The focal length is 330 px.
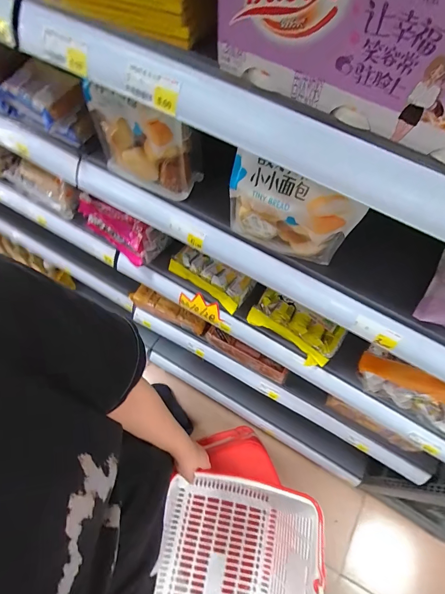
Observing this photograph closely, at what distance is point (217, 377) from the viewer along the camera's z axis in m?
1.256

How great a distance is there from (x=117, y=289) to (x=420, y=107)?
0.883 meters

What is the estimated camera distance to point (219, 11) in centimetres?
23.9

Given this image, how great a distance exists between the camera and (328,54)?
23.0cm

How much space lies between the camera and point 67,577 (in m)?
0.238

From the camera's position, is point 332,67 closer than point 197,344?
Yes

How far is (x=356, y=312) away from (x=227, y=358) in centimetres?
52.9

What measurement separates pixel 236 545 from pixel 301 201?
32.14 inches

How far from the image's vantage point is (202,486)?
0.800 m

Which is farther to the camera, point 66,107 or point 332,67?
point 66,107

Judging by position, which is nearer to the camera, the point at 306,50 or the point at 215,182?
the point at 306,50

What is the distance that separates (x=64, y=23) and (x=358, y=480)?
1399 mm

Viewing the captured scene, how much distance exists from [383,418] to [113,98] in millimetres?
692

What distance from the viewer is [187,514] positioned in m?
0.782

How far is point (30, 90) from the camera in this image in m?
0.461

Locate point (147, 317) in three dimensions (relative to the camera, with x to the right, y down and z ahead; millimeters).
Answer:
(-219, 59, 956)

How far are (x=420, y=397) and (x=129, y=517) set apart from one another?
0.495m

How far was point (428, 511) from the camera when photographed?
104.1 centimetres

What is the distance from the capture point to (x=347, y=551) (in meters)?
1.237

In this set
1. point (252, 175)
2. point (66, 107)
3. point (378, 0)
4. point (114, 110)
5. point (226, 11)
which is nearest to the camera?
point (378, 0)

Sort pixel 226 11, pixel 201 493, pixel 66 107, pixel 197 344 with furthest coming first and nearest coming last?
pixel 197 344 → pixel 201 493 → pixel 66 107 → pixel 226 11

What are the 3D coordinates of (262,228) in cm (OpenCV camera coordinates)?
(5.0, -8.6, 40.9)

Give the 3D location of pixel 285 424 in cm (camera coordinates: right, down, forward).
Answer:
(23.7, 47.7, 121.9)
